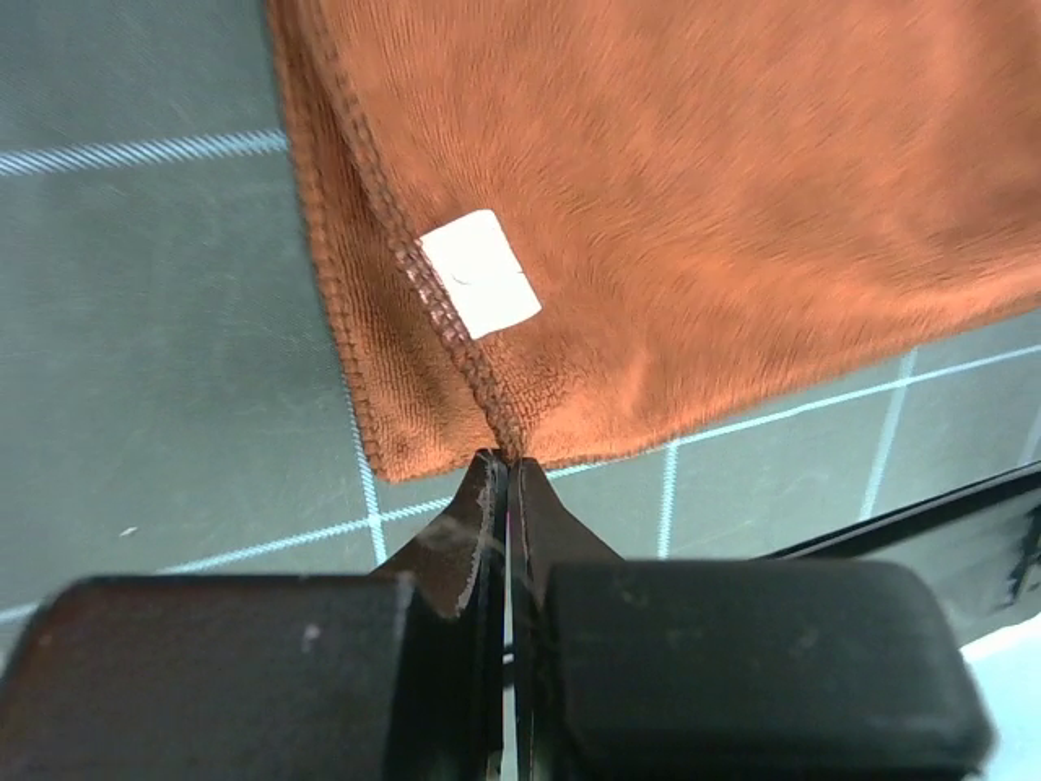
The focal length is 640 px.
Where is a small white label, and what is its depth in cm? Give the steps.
Pixel: (472, 256)
Edge pixels: (454, 222), (507, 328)
Size in the image = √((507 − 454)² + (328 − 222)²) = 119 px
Real size ≈ 2.8 cm
Distance from the camera = focal length × real size ÷ size in the image = 640 × 2.8 ÷ 119 = 15.1 cm
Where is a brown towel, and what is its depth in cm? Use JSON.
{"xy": [750, 196], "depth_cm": 18.4}
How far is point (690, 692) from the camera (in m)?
0.030
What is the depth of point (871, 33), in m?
0.179
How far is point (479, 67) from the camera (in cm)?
14.7
